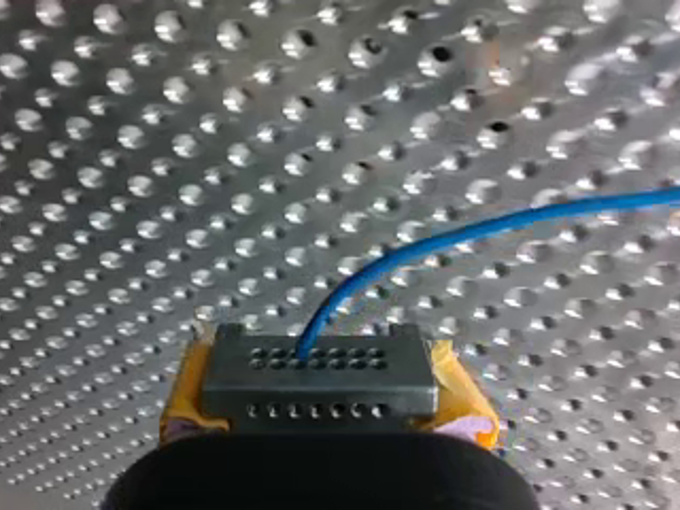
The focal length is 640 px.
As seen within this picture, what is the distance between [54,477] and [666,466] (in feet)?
1.102

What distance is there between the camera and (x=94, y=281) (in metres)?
0.269

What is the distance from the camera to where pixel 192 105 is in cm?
20.8

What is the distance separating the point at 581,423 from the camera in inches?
10.34

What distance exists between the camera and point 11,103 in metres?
0.222

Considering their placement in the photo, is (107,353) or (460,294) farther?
(107,353)

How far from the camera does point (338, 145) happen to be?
0.207m

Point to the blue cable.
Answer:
[513, 222]

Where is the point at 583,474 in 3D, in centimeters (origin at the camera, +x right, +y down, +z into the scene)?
(10.5, 9.5, 28.0)

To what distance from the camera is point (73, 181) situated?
23.8 centimetres

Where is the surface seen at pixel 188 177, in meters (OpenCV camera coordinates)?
(-0.054, -0.028, 0.226)

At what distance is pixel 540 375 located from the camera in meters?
0.251

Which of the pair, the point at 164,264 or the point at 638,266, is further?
the point at 164,264

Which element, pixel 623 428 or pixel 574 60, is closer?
pixel 574 60

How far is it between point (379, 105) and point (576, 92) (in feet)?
0.181

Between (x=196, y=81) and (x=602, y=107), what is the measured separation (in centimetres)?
12.1

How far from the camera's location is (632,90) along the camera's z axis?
0.590 ft

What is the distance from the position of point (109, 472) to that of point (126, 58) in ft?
0.853
